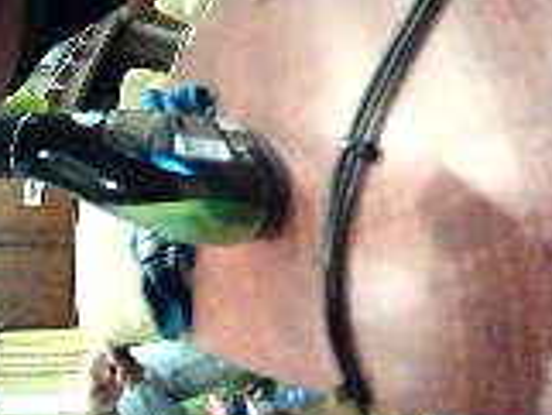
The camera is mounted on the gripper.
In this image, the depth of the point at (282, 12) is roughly 23.7 cm.
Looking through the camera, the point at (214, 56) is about 37.0 cm away.
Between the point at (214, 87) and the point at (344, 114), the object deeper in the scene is the point at (214, 87).
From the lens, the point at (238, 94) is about 27.3 cm away.
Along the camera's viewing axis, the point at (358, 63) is 14.8 cm out.
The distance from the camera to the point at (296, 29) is 21.1 cm.
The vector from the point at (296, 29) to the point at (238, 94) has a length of 8.9 cm.
